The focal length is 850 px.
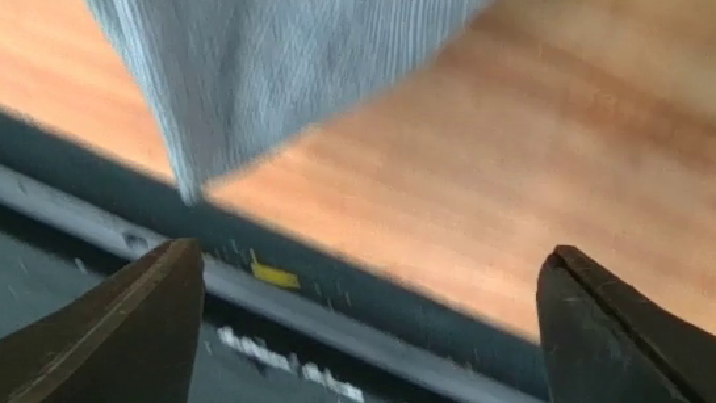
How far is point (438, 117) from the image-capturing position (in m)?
0.165

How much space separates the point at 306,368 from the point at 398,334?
27mm

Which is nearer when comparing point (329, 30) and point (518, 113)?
point (329, 30)

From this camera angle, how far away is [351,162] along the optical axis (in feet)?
0.582

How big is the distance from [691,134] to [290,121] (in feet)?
0.242

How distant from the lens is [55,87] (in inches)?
7.31

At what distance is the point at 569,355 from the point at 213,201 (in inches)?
3.90

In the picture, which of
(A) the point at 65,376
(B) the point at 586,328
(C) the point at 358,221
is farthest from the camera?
(C) the point at 358,221

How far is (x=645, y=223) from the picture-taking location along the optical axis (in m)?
0.168

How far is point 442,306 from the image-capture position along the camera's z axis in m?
0.199

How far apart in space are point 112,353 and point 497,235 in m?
0.097

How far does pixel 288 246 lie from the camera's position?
0.654 feet

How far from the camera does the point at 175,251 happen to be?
0.139 metres

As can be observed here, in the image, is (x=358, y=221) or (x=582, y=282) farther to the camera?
(x=358, y=221)

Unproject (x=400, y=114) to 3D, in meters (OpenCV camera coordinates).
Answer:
(0.008, -0.017, 0.167)

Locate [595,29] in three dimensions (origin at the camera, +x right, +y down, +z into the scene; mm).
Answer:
(42, -30, 146)

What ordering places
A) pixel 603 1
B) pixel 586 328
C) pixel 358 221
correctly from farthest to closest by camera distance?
1. pixel 358 221
2. pixel 603 1
3. pixel 586 328

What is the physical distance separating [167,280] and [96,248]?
99mm

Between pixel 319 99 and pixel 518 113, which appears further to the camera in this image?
pixel 518 113

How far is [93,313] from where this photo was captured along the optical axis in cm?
10.9

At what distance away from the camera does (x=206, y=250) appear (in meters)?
0.210

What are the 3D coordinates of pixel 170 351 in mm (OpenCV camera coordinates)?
(-28, 22, 129)

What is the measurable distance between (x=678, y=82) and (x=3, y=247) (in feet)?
0.554
